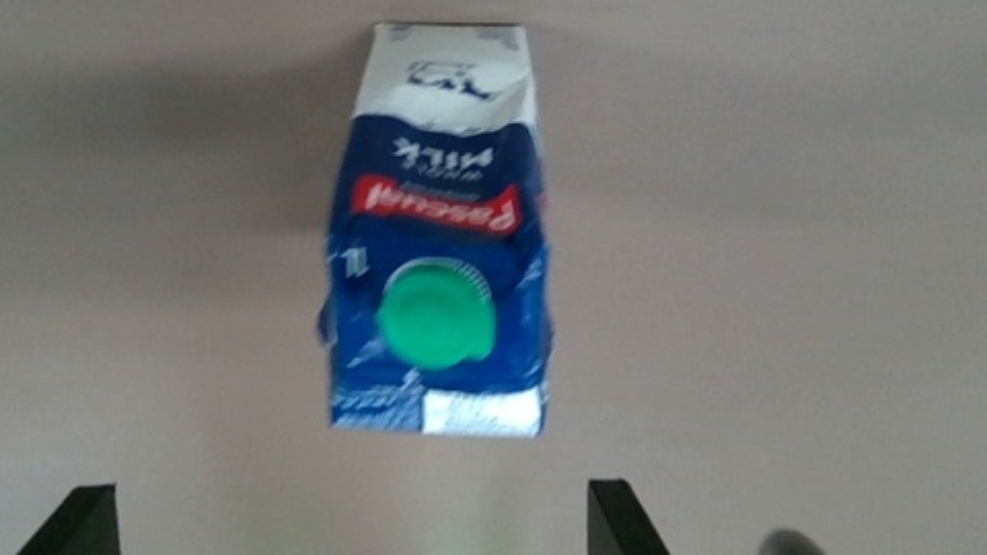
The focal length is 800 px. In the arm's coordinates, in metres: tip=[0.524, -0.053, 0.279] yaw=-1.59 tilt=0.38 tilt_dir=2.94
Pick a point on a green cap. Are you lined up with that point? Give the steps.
Green cap: at (434, 313)
Spot straight below the gripper: (387, 261)
Offset right in the image: about 0.015 m
Offset up in the image: about -0.011 m
Image right, in the arm's axes = (cos(yaw), sin(yaw)) = (cos(-1.59), sin(-1.59)) = (-0.019, -1.000)
Image up, in the arm's axes = (-sin(yaw), cos(yaw)) = (1.000, -0.019)
Move = offset right * image right + offset up * image up = 0.015 * (-0.019, -1.000) + (-0.011) * (1.000, -0.019) = (-0.011, -0.015) m
Goal = tip + move = (0.524, -0.053) + (-0.011, -0.015) = (0.513, -0.068) m
Distance to move = sqrt((-0.011)^2 + (-0.015)^2) = 0.019 m
Lined up (within 0.02 m)? 0.019 < 0.02, so yes
